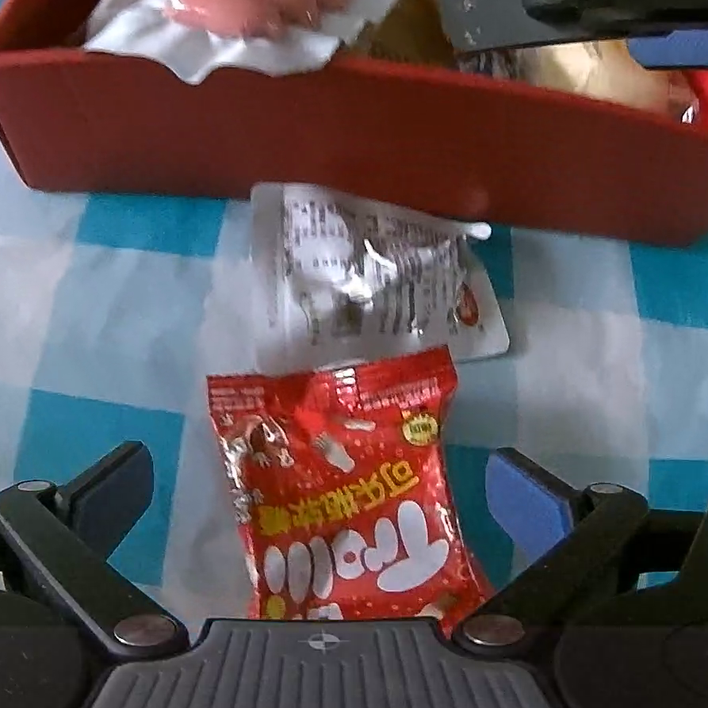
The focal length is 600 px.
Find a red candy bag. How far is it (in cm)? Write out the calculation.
Location: (331, 457)
Edge pixels: (238, 518), (447, 486)
Size in pixels = sqrt((447 - 238)^2 + (518 - 486)^2) = 211 px
Actual size ≈ 6.1 cm
Distance = focal length * actual size / size in pixels = 600 * 6.1 / 211 = 17.3 cm
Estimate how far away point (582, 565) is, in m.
0.073
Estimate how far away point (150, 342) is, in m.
0.193
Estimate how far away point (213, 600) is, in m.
0.164
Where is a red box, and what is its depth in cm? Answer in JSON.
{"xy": [445, 142], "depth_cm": 18.2}
